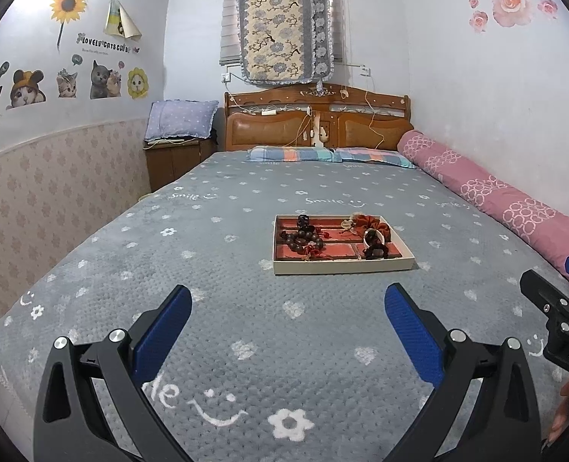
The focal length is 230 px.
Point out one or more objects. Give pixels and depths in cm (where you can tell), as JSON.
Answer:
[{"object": "rust scrunchie", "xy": [374, 224], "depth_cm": 64.1}, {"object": "grey blanket", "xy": [249, 344], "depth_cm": 34.0}, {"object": "wooden headboard", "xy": [317, 123], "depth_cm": 193.2}, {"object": "bedside cabinet", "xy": [173, 161], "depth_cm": 186.6}, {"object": "dark bead bracelet", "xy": [301, 239]}, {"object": "shallow cream tray", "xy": [344, 266], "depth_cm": 49.3}]

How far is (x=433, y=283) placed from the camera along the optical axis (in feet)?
1.474

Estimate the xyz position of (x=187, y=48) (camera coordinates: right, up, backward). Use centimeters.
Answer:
(-102.0, 188.2, -172.6)

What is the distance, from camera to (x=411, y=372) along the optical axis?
267mm

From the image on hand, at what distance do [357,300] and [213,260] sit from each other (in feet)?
1.105

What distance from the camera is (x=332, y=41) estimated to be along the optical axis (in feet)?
5.323

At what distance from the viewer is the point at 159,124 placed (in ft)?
5.805

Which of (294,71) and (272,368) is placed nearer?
(272,368)

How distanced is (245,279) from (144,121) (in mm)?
2081

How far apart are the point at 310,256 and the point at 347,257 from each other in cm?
9.2

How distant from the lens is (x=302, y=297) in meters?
0.439

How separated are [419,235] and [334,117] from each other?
1.645 m

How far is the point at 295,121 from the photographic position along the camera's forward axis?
193.0cm

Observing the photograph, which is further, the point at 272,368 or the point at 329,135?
the point at 329,135

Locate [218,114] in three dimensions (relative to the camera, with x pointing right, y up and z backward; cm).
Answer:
(-64.2, 111.8, -201.5)

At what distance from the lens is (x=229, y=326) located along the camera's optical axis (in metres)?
0.369

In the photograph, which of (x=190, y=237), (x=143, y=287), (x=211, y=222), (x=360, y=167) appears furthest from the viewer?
(x=360, y=167)

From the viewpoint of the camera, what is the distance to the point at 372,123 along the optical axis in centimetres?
188.8
